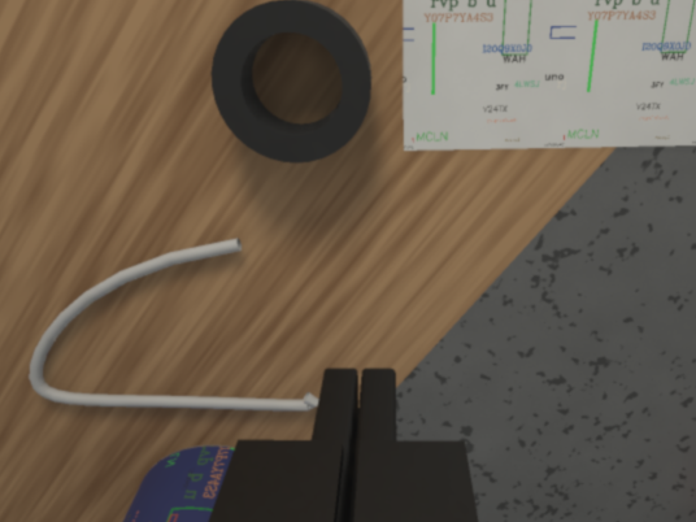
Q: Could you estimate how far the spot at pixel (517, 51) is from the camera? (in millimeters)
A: 199 mm.
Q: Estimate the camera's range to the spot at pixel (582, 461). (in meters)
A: 0.273 m.
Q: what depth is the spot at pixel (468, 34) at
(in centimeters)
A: 19.8 cm.
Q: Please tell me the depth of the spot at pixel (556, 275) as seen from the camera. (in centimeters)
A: 23.4 cm.
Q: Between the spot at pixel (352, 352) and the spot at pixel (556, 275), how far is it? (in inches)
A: 3.5 in.
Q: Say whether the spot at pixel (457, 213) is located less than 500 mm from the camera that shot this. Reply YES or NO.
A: YES.
